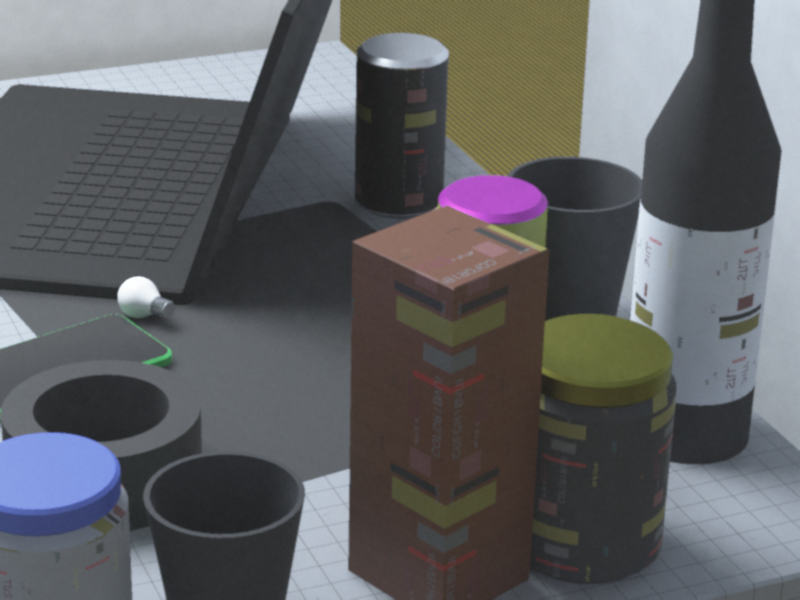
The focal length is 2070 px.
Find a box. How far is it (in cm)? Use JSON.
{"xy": [444, 406], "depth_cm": 100.4}
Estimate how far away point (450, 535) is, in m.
1.038
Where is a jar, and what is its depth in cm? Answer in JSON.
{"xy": [602, 448], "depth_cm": 105.5}
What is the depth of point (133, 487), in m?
1.124
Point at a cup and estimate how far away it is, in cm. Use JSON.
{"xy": [585, 235], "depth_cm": 128.7}
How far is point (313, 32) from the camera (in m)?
1.545
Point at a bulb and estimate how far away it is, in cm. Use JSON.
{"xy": [143, 299], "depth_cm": 134.4}
